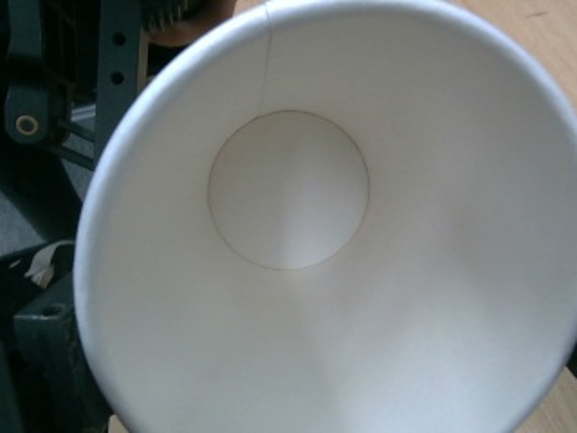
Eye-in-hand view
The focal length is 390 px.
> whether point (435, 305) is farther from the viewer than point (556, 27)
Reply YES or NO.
NO.
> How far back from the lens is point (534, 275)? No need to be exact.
Approximately 3 inches.
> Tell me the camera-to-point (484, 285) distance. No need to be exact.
Approximately 3 inches.
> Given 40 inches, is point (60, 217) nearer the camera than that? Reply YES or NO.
YES.
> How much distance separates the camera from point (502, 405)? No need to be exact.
Approximately 3 inches.
